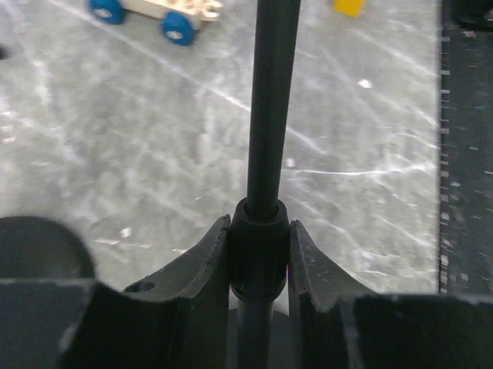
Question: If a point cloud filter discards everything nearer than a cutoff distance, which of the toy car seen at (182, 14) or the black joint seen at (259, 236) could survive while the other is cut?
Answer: the toy car

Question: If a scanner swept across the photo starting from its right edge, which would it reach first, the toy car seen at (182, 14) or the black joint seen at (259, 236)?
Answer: the black joint

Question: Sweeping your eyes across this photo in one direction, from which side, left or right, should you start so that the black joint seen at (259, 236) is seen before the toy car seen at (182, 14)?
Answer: right

